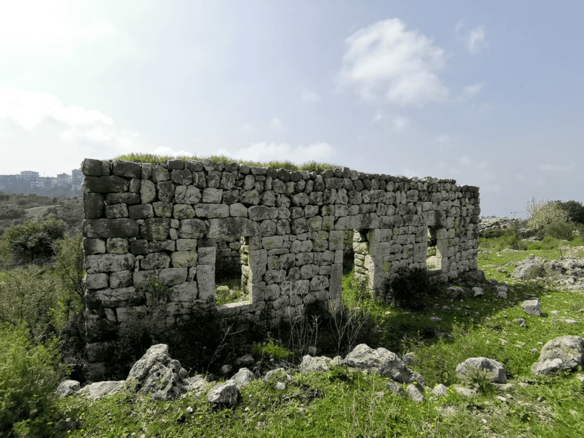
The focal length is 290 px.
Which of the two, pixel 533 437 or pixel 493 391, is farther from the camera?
pixel 493 391

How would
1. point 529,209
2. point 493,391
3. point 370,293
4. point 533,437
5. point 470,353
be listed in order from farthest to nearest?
point 529,209
point 370,293
point 470,353
point 493,391
point 533,437

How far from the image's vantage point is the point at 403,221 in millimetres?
8695

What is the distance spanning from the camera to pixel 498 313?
7148 mm

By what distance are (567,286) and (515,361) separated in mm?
6281

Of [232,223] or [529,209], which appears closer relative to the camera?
[232,223]

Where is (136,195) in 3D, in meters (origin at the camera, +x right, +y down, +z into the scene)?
(-2.75, -0.42, 5.06)

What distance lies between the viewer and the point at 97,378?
4789mm

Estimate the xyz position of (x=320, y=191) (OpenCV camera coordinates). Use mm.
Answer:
(692, -678, 7008)

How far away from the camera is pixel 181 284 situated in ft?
18.0

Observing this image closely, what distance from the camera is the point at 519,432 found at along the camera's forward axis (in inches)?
123

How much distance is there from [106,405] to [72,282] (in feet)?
13.1

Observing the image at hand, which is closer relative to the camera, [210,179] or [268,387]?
[268,387]

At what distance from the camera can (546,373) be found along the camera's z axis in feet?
14.0

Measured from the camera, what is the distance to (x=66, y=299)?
585 centimetres

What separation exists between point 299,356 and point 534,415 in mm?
3411

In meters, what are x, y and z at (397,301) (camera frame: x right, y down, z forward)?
(2.95, 2.33, 8.02)

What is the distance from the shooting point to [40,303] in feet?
17.5

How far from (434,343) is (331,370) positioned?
2944 millimetres

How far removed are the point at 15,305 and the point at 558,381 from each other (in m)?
8.78

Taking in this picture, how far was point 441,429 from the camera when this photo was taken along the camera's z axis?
311cm

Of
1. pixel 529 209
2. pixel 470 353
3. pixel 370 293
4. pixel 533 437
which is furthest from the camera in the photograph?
pixel 529 209

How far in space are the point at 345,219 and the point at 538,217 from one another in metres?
23.8
